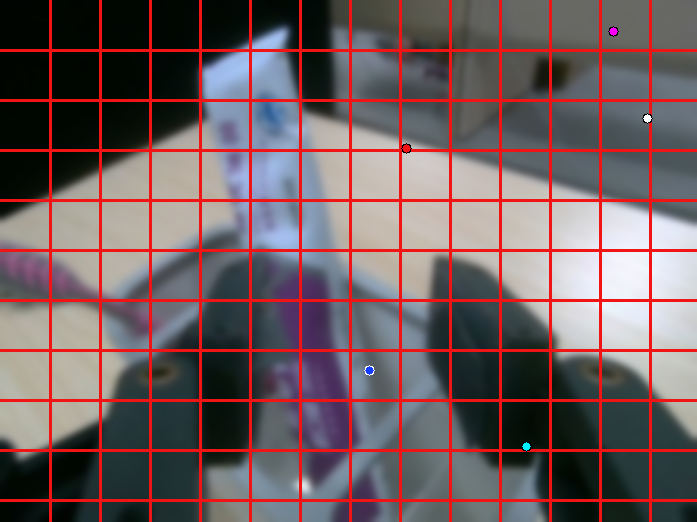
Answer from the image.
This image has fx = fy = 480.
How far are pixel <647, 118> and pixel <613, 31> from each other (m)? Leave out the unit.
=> 0.58
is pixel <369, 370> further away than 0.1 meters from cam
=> yes
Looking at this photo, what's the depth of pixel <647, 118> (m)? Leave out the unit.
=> 1.75
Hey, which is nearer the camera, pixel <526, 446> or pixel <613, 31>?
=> pixel <526, 446>
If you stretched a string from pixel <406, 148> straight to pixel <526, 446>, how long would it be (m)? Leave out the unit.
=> 0.41
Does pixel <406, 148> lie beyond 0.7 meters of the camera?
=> no
